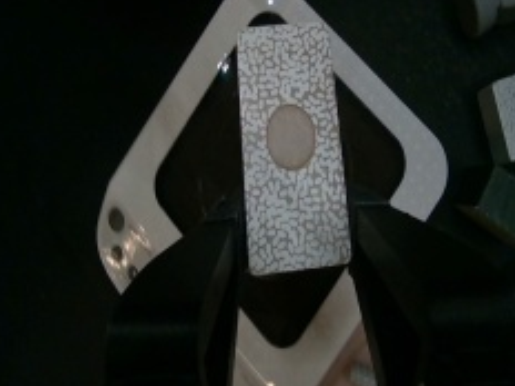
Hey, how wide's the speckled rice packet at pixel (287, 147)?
approx. 3.4 centimeters

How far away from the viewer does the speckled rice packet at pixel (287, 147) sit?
approx. 12.3 centimeters

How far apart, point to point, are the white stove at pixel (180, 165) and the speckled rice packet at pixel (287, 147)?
approx. 12.7 centimeters

